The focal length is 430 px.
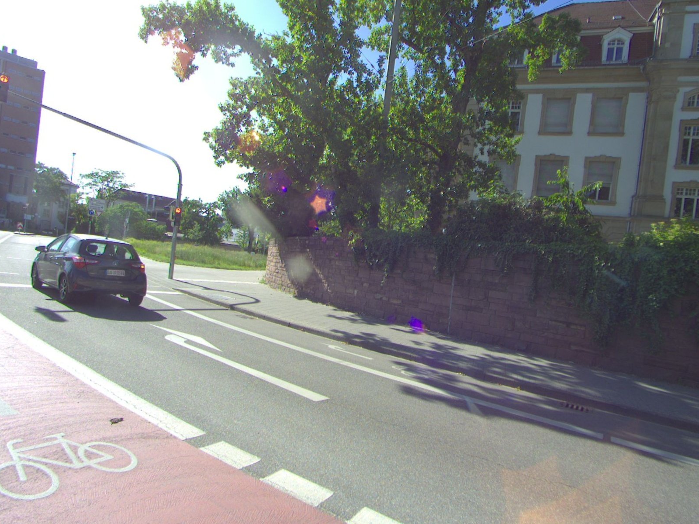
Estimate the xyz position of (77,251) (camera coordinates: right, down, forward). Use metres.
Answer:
(-5.89, -0.21, 9.34)

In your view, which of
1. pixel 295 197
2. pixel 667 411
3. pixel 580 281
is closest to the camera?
pixel 667 411

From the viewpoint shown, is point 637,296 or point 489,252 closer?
point 637,296

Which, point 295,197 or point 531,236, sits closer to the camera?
point 531,236

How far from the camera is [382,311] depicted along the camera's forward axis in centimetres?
1321

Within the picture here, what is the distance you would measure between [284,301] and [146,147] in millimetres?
8919

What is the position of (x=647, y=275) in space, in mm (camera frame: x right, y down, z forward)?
(5984, 262, 8657)

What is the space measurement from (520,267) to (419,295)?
9.56ft

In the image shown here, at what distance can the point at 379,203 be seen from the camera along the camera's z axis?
619 inches

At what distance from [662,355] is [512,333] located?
294 cm

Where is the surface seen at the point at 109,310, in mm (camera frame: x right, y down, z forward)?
(-5272, 1026, 9414)

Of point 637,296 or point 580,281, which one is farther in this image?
point 580,281

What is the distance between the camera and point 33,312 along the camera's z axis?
792 centimetres

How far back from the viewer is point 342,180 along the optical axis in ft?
53.6

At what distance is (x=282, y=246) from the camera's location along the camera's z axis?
20220 mm

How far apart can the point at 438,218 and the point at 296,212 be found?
6368 millimetres

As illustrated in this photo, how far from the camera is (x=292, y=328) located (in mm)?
10630

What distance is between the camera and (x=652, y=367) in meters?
8.64

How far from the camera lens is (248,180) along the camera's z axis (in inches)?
750

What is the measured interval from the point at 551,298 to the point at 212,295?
10.4 metres

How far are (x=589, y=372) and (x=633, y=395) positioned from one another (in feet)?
4.64

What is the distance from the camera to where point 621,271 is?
8.91 meters

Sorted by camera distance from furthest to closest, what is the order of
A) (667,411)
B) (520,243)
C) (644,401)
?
(520,243), (644,401), (667,411)
